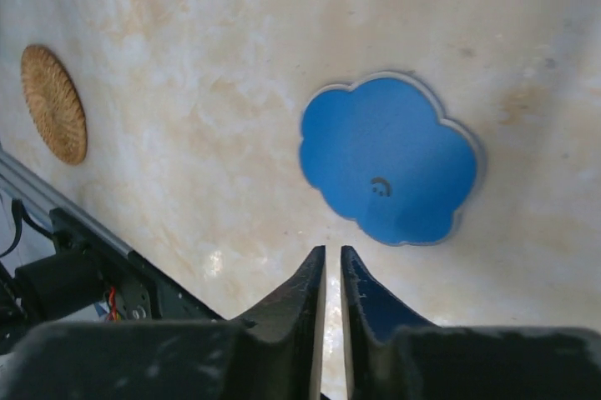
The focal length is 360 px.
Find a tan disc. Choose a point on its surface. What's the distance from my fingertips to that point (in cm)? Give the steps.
Where the fingertips would meet: at (333, 252), depth: about 14.9 cm
Tan disc: at (54, 104), depth: about 32.2 cm
Ahead = object depth - fingertip depth = 32.2 - 14.9 = 17.3 cm
Right of the fingertips: about -25.7 cm
Down from the fingertips: about -10.9 cm
Total distance = sqrt(ahead^2 + right^2 + down^2) = sqrt(17.3^2 + (-25.7)^2 + (-10.9)^2) = 32.8 cm
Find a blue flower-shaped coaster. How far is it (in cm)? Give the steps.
Position in the image: (391, 162)
Edge pixels: (323, 89), (454, 226)
Size in pixels = sqrt((454 - 323)^2 + (226 - 89)^2) = 190 px
Real size: about 8.5 cm
Depth = focal length * real size / size in pixels = 360 * 8.5 / 190 = 16.1 cm
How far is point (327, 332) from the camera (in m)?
0.217
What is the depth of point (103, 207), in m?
0.348
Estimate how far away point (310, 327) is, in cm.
7.4
